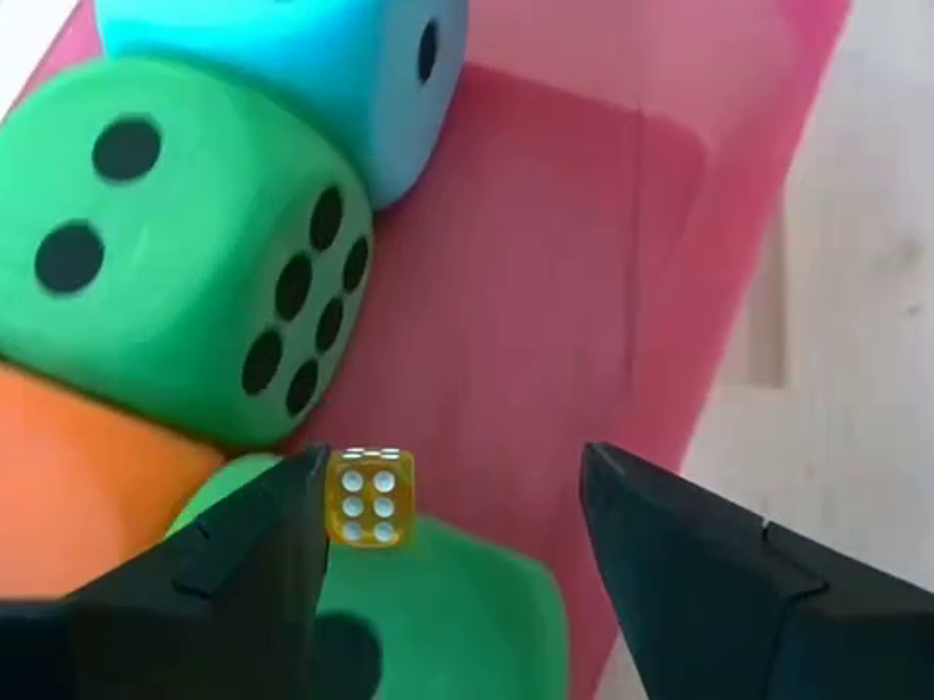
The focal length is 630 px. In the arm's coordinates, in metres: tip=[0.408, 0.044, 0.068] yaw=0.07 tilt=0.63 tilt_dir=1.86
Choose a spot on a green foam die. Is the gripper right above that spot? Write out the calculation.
Green foam die: at (446, 603)
Spot straight below the gripper: (481, 490)
Offset right in the picture ~ -0.004 m
Offset up in the picture ~ -0.023 m
Picture right, in the arm's axes = (cos(yaw), sin(yaw)) = (cos(0.07), sin(0.07)) = (0.998, 0.070)
Picture up, in the arm's axes = (-sin(yaw), cos(yaw)) = (-0.070, 0.998)
Move = offset right * picture right + offset up * picture up = -0.004 * (0.998, 0.070) + (-0.023) * (-0.070, 0.998) = (-0.002, -0.023) m
Target = tip + move = (0.408, 0.044) + (-0.002, -0.023) = (0.406, 0.021) m
Length of the move = sqrt((-0.002)**2 + (-0.023)**2) = 0.023 m
Lined up (within 0.02 m)? 0.023 >= 0.02, so no
